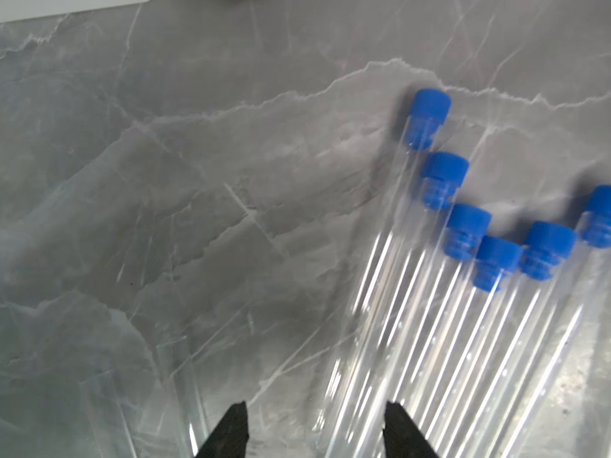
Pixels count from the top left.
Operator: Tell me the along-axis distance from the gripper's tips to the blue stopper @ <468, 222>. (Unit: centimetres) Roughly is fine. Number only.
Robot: 5
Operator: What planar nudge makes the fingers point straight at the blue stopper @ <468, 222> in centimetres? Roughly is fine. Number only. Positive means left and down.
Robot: -6, -4
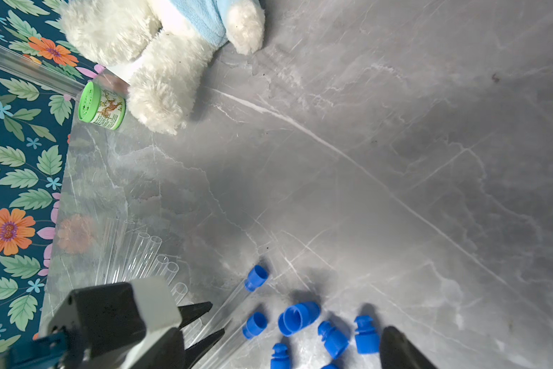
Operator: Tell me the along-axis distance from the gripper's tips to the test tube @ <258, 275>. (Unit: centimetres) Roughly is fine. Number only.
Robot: 10
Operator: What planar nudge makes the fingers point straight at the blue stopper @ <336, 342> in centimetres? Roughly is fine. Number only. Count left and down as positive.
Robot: -4, +6
